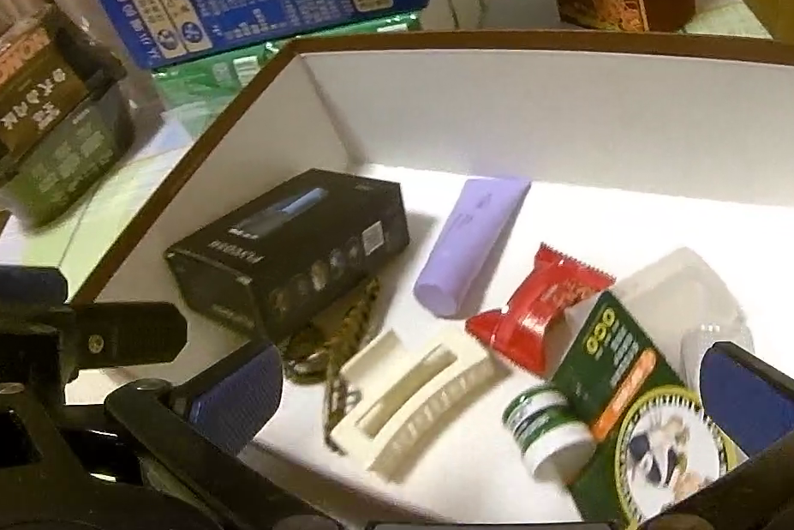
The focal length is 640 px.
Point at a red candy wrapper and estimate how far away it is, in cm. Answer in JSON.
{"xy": [544, 302], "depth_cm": 32.2}
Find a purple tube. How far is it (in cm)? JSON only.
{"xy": [472, 243], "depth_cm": 36.9}
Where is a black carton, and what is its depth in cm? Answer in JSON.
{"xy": [295, 250], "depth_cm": 32.3}
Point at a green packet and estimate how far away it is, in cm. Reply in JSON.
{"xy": [623, 388], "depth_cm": 25.2}
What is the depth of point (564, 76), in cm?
34.4
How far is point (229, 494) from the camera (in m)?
0.06
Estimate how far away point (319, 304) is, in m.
0.34
